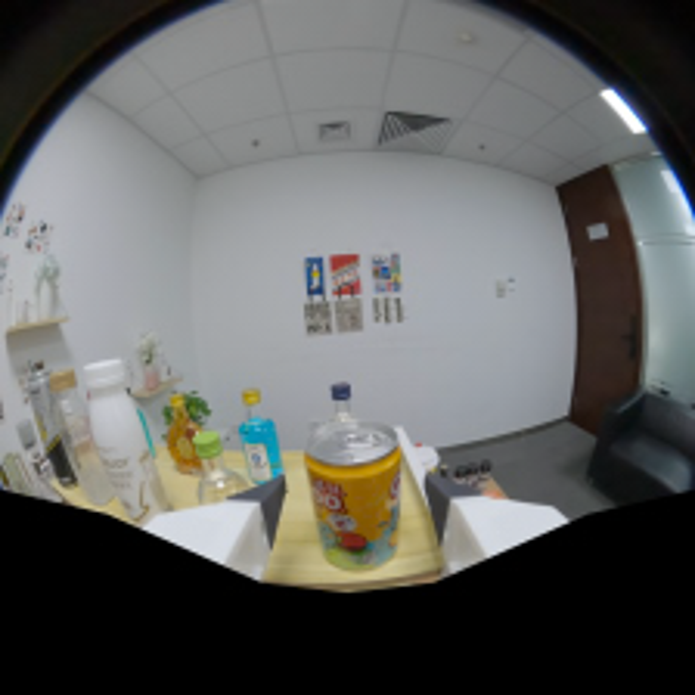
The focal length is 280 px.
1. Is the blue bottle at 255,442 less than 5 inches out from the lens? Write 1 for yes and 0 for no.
0
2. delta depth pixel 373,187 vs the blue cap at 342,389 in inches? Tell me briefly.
Around 61.7 inches, I think.
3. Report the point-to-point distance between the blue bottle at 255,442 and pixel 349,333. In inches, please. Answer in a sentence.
The distance is about 67.8 inches.
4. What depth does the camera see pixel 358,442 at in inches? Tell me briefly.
Roughly 5.3 inches from the viewpoint.
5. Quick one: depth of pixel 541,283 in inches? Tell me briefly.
Around 76.6 inches.
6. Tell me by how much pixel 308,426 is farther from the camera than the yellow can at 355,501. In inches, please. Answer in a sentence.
It's 74.8 inches deeper.
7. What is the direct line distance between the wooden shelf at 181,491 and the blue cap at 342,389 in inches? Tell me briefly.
Around 8.3 inches, point to point.
